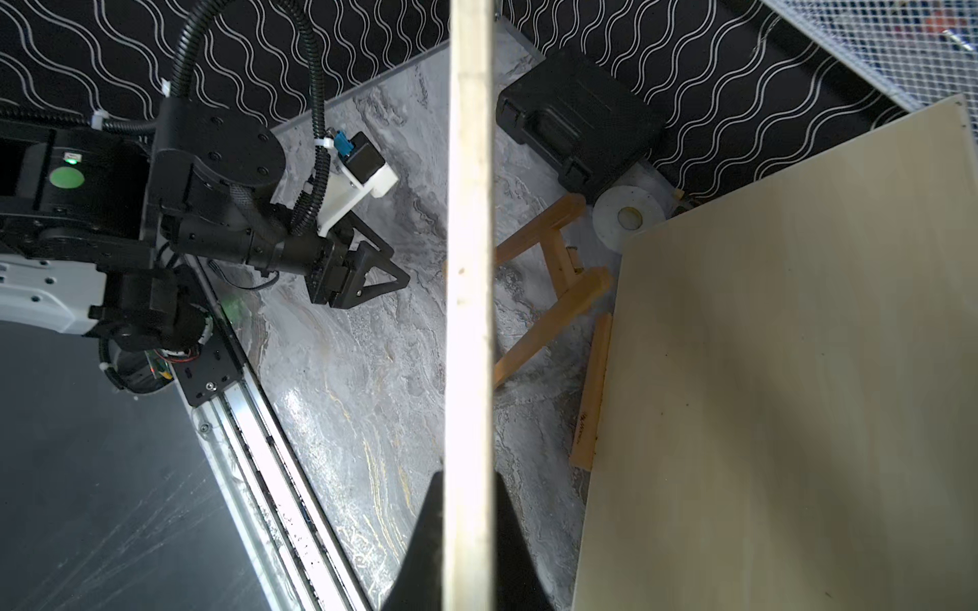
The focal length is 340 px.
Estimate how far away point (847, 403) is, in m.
0.24
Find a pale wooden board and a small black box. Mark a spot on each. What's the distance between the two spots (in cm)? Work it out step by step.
Pale wooden board: pixel (786, 474), depth ≈ 25.7 cm
Small black box: pixel (568, 111), depth ≈ 57.1 cm
Difference across the image ≈ 42.2 cm
Depth difference = 57.1 − 25.7 = 31.4 cm
Total distance = √(difference across the image² + depth difference²) = √(42.2² + 31.4²) = 52.6 cm
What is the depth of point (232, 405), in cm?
46.1
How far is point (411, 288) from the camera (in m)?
0.53
